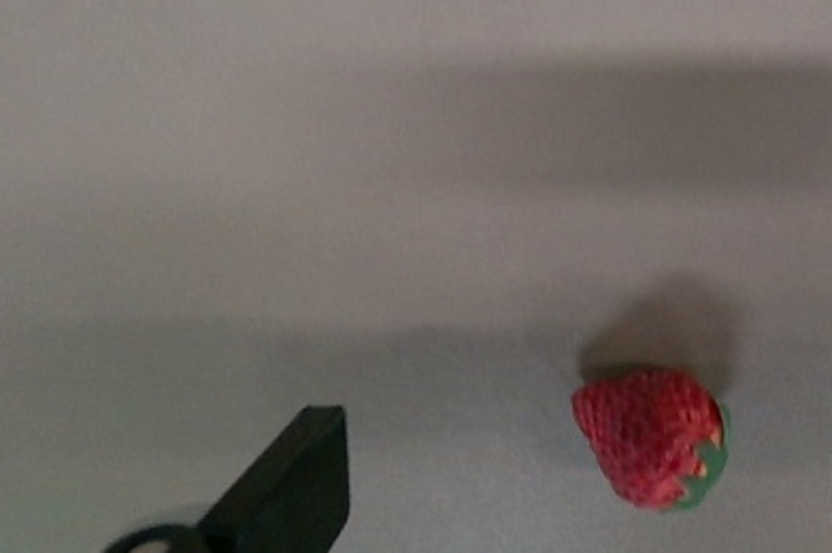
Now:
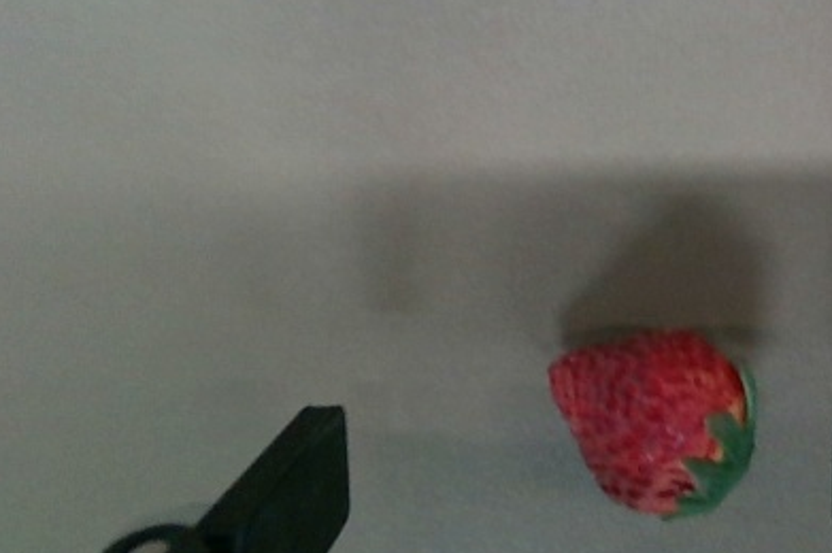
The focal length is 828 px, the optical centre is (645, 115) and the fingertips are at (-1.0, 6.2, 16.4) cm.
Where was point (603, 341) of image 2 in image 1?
[613, 377]
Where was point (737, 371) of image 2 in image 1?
[717, 406]
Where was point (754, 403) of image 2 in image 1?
[727, 426]
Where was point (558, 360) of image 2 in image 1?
[579, 392]
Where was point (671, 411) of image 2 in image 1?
[669, 442]
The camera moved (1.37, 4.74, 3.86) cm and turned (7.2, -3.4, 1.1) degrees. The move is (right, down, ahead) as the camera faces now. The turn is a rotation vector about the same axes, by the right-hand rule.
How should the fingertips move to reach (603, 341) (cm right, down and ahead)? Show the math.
Match in image 1: (613, 377)
Lens distortion: small
Without the rotation = (613, 377) rotated by (-7.2, 3.4, -1.1) degrees = (668, 497)
Shift in y = 497 - 341 = 156 px
Pixels from centre = 497 - 115 = 382 px
Depth = (focal length * move down - pixels from centre * move ahead) / shift = (828 * 4.74 - 382 * 3.86) / 156 = (3924.72 - 1474.52) / 156 = 2450.2 / 156 = 15.7 cm
Right of the camera = (x - centre x) * depth / focal length = (603 - 645) * 15.7 / 828 = -0.8 cm
Down from the camera = (y - centre y) * depth / focal length = (341 - 115) * 15.7 / 828 = 4.3 cm
From the fingertips = (right, down, depth) - fingertips = (-0.8, 4.3, 15.7) - (-1.0, 6.2, 16.4) = (0.2, -1.9, -0.7) cm
Between the fingers? no
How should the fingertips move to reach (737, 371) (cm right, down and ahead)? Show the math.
Match in image 1: (717, 406)
Lens distortion: small
Without the rotation = (717, 406) rotated by (-7.2, 3.4, -1.1) degrees = (779, 530)
Shift in y = 530 - 371 = 159 px
Pixels from centre = 530 - 115 = 415 px
Depth = (focal length * move down - pixels from centre * move ahead) / shift = (828 * 4.74 - 415 * 3.86) / 159 = (3924.72 - 1601.9) / 159 = 2322.82 / 159 = 14.6 cm
Right of the camera = (x - centre x) * depth / focal length = (737 - 645) * 14.6 / 828 = 1.6 cm
Down from the camera = (y - centre y) * depth / focal length = (371 - 115) * 14.6 / 828 = 4.5 cm
From the fingertips = (right, down, depth) - fingertips = (1.6, 4.5, 14.6) - (-1.0, 6.2, 16.4) = (2.6, -1.7, -1.8) cm
Between the fingers? maybe
